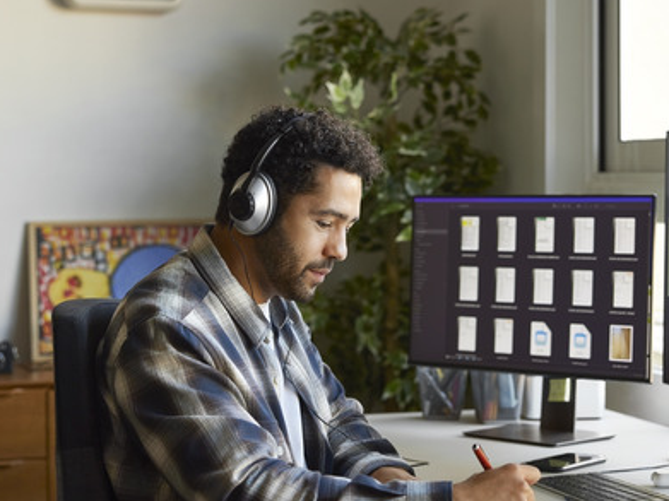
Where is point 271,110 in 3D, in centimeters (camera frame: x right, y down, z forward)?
(-10, -21, 209)

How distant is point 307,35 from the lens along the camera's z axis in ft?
12.7

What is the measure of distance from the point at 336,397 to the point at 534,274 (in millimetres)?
509

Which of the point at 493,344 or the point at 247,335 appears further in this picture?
the point at 493,344

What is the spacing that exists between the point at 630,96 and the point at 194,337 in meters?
1.83

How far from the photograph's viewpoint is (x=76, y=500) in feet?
6.00

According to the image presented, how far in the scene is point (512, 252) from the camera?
270 cm

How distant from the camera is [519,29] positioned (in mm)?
3587

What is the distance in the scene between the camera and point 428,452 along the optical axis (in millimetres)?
2543

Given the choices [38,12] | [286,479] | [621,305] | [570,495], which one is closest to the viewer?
[286,479]

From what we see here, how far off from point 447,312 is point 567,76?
0.91 metres

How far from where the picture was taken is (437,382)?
9.58ft

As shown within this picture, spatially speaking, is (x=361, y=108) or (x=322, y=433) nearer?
(x=322, y=433)

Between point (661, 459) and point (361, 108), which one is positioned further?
point (361, 108)

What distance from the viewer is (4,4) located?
384 cm

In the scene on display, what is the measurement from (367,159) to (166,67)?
6.63ft

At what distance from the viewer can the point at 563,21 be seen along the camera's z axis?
134 inches

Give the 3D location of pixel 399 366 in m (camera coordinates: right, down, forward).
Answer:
(0.17, 0.31, 3.63)

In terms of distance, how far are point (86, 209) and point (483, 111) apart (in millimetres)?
1160

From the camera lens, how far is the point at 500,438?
2.66m

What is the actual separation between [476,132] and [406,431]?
1351mm

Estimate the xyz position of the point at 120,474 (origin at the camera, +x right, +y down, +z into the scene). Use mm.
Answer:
(-286, 300, 1852)

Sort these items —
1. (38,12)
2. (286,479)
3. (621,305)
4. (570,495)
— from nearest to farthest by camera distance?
1. (286,479)
2. (570,495)
3. (621,305)
4. (38,12)
